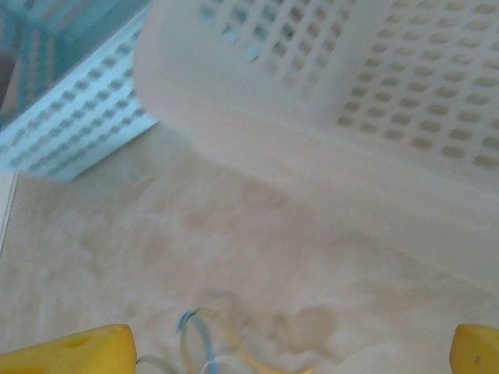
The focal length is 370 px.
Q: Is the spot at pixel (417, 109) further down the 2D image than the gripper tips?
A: No.
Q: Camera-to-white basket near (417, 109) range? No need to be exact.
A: About 19 centimeters.
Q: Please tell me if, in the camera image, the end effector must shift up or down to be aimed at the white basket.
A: Up.
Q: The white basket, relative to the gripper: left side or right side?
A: Right.
